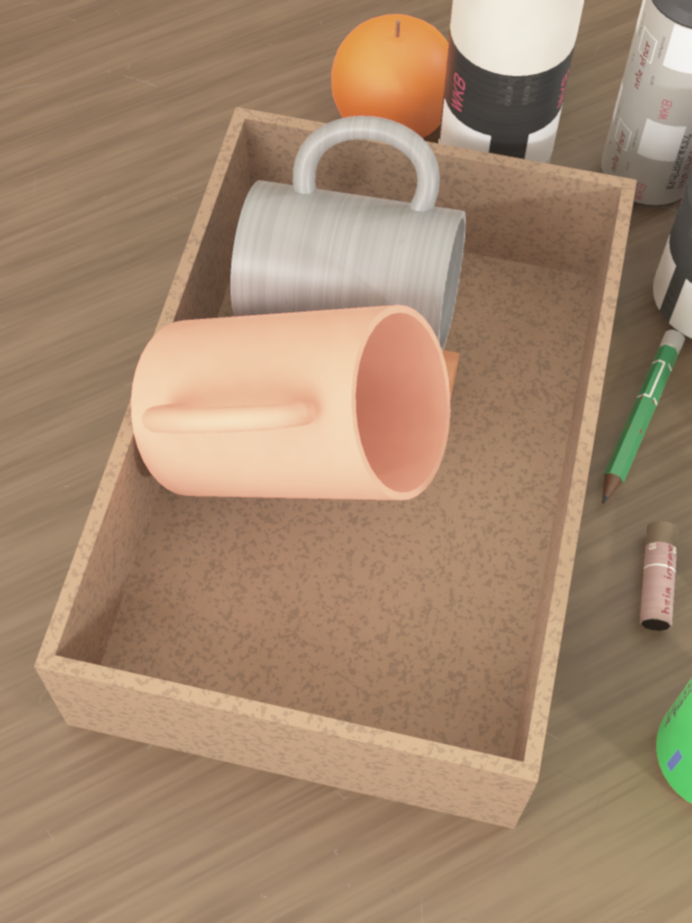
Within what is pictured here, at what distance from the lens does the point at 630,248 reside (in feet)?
2.361

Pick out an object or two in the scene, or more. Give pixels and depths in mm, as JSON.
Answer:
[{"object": "battery", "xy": [659, 576], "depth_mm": 613}, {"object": "pencil", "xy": [641, 412], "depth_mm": 660}]

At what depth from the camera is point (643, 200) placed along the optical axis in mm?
726

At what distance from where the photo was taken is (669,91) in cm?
65.5

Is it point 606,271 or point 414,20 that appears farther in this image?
point 414,20

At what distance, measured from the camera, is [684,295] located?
66.5cm

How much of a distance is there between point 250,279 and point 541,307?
0.585ft

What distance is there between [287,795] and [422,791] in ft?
0.202

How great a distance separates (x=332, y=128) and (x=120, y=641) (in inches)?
9.74

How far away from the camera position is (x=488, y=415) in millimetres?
666

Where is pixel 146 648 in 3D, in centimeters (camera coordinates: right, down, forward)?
(-9.0, 8.5, 60.6)

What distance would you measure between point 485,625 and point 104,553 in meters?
0.176

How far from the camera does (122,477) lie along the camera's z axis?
0.573 meters

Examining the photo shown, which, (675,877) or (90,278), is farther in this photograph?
(90,278)

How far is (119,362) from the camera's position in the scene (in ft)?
2.238

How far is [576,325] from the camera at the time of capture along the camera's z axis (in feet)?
2.270

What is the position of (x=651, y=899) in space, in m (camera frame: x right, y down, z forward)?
(0.127, 0.182, 0.559)

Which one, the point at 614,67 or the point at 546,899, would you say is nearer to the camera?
the point at 546,899
